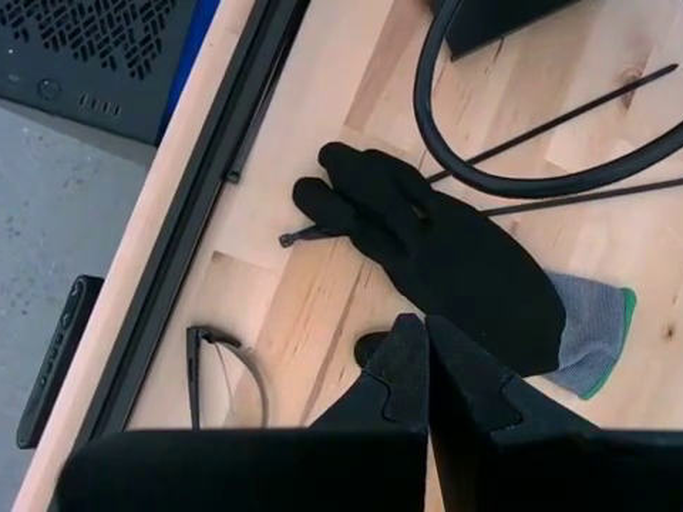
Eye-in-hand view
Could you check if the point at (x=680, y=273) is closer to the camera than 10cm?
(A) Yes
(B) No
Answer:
B
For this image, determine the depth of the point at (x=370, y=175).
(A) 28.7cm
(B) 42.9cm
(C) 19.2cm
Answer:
A
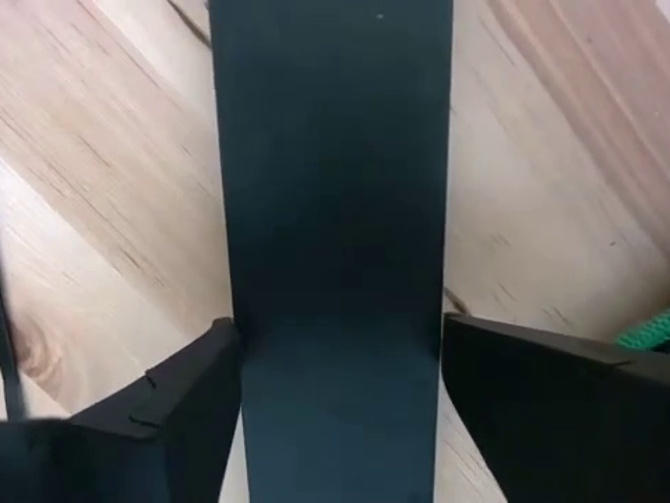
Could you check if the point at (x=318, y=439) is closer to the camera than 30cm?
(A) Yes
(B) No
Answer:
A
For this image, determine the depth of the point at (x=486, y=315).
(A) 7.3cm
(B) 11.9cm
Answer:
B
